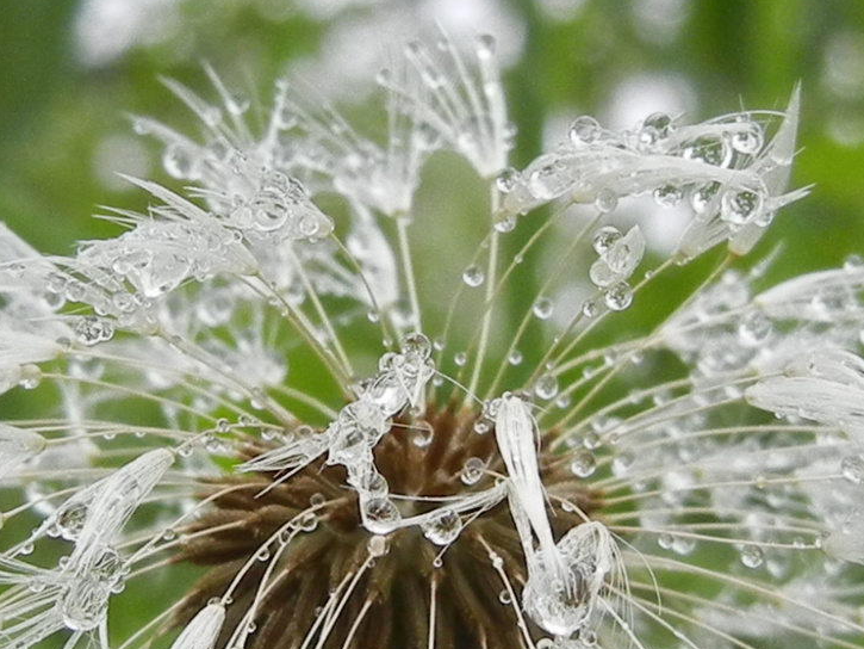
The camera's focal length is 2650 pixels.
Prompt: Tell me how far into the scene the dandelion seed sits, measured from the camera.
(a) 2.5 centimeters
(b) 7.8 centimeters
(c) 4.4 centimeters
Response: b

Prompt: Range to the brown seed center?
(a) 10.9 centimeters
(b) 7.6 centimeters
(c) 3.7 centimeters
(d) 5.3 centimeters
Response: b

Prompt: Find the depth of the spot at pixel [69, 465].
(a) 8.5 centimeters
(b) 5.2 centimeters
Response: a

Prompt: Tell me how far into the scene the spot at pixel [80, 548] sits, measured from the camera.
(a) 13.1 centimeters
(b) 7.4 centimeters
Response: b

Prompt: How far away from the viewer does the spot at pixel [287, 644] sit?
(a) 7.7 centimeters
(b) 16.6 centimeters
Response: a

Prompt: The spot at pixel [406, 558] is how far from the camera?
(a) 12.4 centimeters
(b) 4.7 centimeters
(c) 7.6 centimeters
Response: c

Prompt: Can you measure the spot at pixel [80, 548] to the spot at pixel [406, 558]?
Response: 0.9 centimeters.

